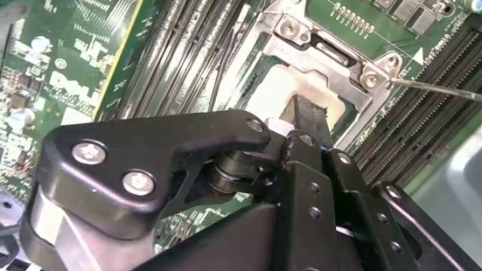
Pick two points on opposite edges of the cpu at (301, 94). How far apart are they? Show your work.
Actual size ≈ 4.3 cm
Opposite edges: (254, 91), (341, 98)
Size in pixels = √((341 - 254)² + (98 - 91)²) = 87 px
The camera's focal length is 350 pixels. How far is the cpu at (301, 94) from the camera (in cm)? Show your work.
Distance from the camera = focal length · actual size / size in pixels = 350 · 4.3 / 87 = 17.3 cm
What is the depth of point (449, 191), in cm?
18.7
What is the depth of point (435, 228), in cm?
11.0
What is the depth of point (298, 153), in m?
0.115
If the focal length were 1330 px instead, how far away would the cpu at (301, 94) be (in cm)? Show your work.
Distance from the camera = focal length · actual size / size in pixels = 1330 · 4.3 / 87 = 65.7 cm
